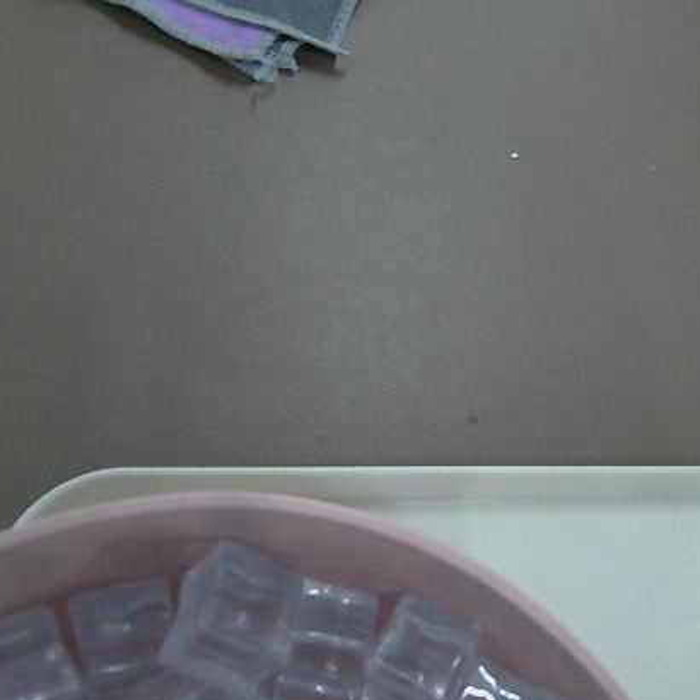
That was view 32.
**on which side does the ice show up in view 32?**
Left.

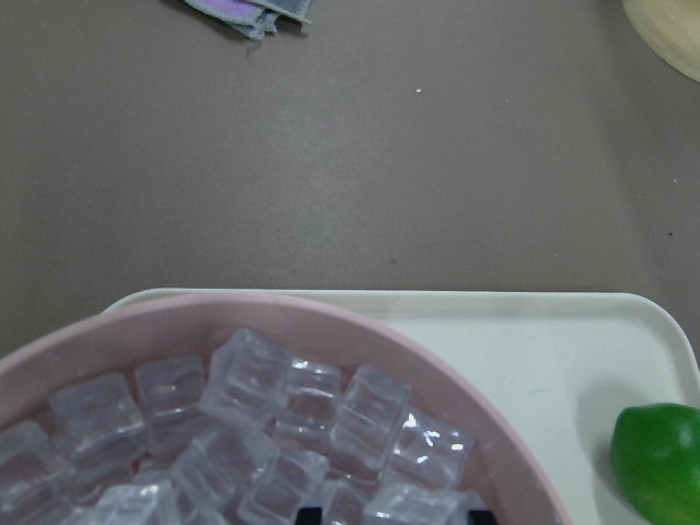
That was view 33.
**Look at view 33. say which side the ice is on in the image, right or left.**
Left.

